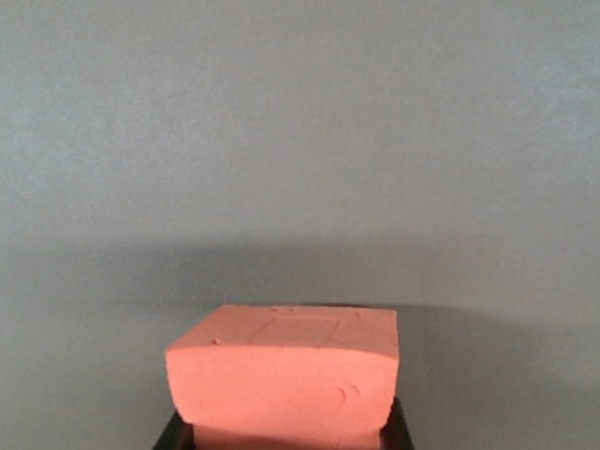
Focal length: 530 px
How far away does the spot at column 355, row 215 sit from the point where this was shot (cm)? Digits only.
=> 21.7
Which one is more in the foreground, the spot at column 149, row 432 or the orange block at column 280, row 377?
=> orange block at column 280, row 377
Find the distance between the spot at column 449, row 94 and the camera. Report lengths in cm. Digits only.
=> 20.4
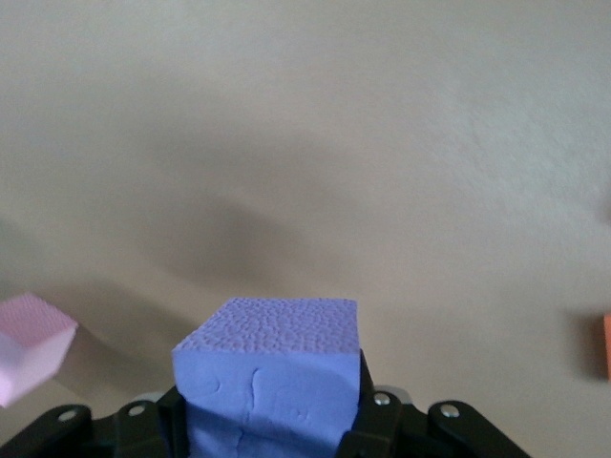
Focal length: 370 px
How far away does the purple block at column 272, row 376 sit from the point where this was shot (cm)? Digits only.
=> 10.8
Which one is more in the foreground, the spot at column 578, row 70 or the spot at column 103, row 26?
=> spot at column 578, row 70
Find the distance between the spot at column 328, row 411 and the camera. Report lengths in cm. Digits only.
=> 10.9
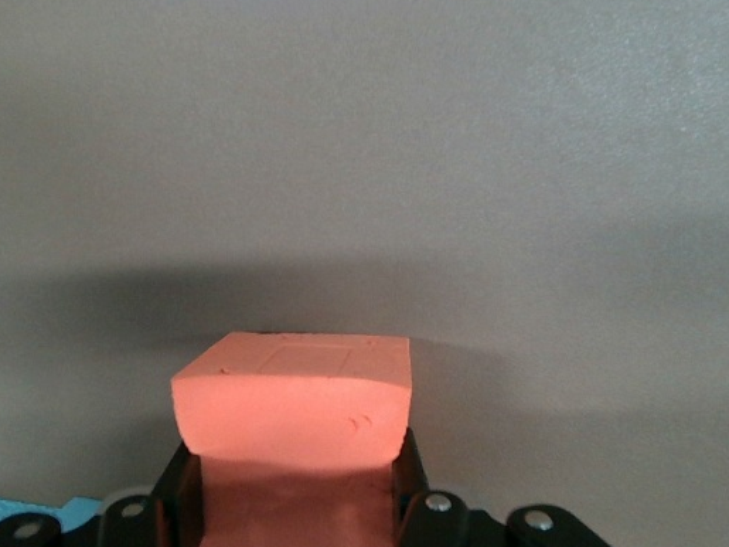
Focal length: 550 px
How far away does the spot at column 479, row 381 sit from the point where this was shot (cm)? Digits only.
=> 18.9
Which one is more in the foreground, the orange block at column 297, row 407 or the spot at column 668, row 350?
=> orange block at column 297, row 407
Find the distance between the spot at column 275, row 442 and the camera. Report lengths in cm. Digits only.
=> 13.2
